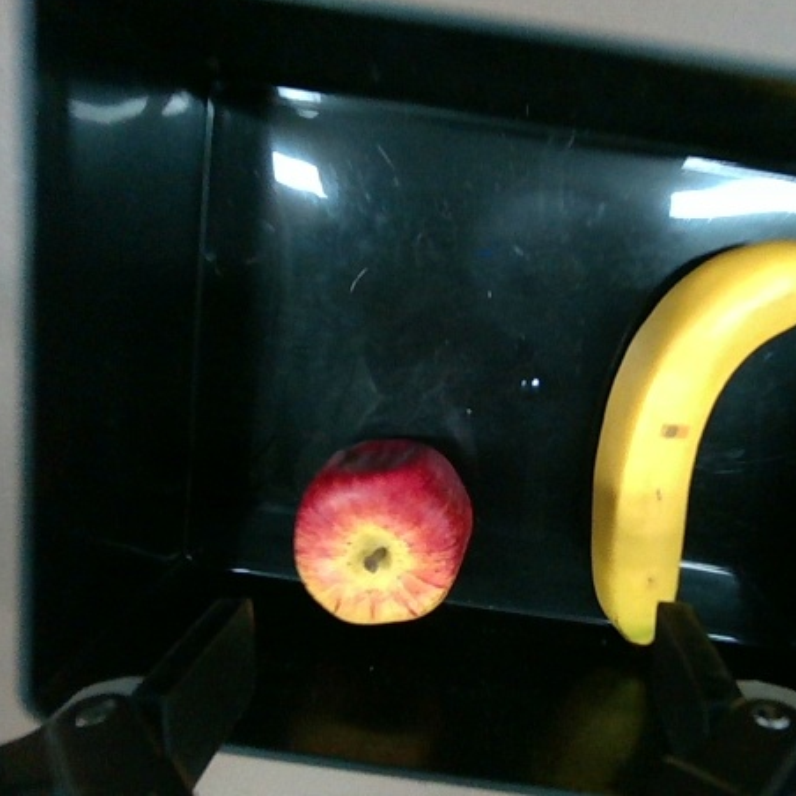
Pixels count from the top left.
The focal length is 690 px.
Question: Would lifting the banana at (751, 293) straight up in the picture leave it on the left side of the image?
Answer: no

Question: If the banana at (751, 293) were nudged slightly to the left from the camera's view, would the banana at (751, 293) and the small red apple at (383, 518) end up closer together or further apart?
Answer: closer together

